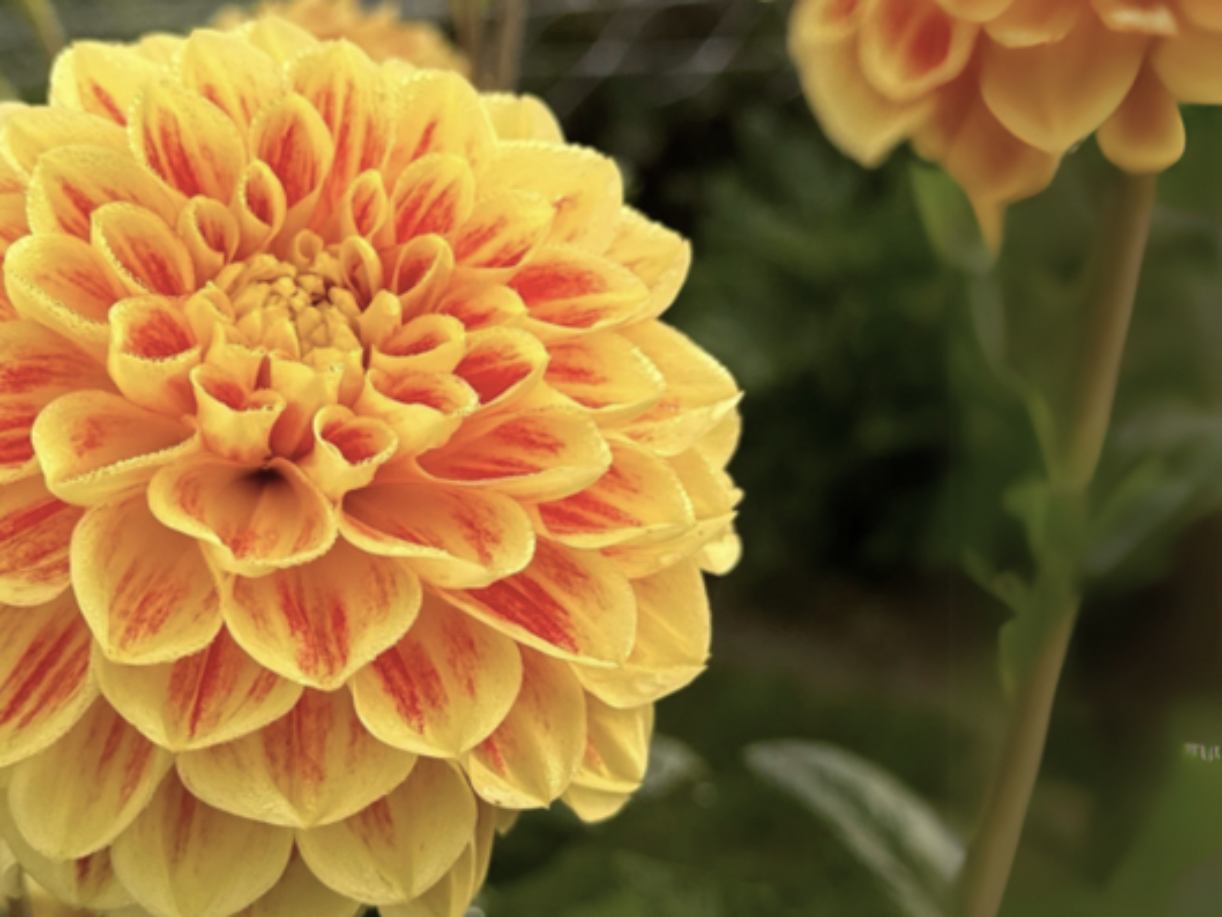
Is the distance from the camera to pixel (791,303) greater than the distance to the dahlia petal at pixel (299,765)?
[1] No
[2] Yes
[2] Yes

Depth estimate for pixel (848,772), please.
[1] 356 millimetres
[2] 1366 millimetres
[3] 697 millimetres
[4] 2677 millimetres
[1] 356 millimetres

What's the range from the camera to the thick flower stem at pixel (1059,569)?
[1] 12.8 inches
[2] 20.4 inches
[1] 12.8 inches

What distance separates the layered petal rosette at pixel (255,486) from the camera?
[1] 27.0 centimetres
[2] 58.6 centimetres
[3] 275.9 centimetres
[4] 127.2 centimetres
[1] 27.0 centimetres

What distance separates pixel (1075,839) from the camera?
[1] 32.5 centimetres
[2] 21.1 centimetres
[1] 32.5 centimetres

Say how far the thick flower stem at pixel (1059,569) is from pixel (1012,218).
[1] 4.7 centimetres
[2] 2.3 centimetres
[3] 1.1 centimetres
[1] 4.7 centimetres

